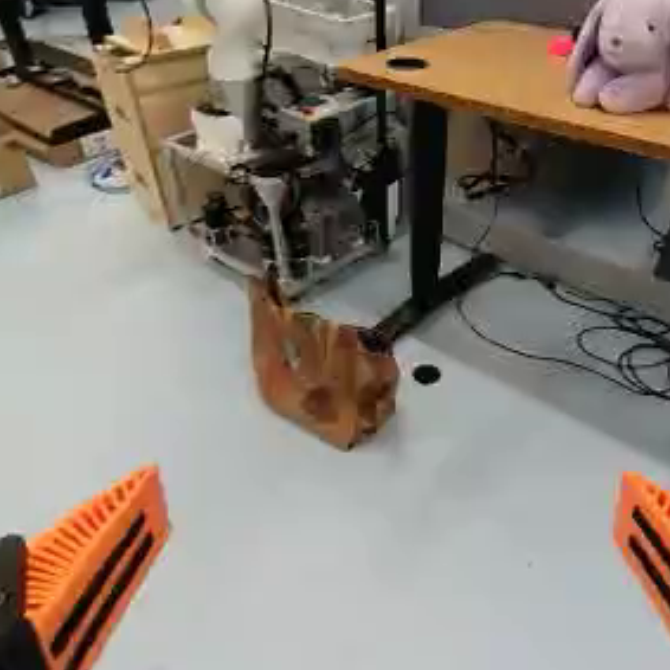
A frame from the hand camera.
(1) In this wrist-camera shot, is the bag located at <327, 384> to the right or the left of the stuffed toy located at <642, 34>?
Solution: Left
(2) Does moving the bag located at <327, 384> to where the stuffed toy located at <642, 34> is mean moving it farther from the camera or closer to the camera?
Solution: Closer
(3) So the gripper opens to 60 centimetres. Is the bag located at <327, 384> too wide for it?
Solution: No
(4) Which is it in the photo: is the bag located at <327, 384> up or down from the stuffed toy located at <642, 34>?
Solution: Down
